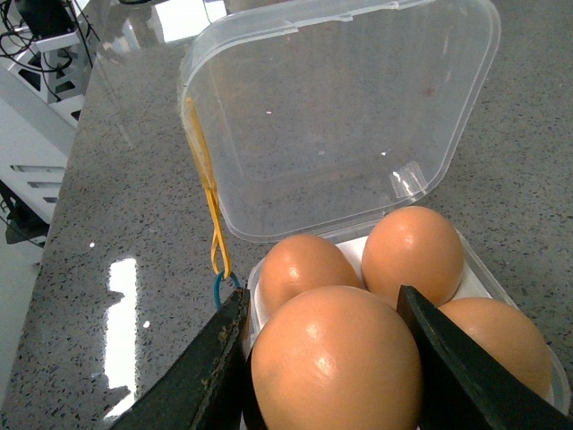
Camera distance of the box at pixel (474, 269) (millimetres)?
151 mm
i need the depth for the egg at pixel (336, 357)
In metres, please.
0.070 m
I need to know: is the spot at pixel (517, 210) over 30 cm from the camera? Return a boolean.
false
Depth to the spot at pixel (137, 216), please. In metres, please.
0.255 m
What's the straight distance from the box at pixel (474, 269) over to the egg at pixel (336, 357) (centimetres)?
10.7 cm
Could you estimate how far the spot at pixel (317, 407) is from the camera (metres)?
0.067 m
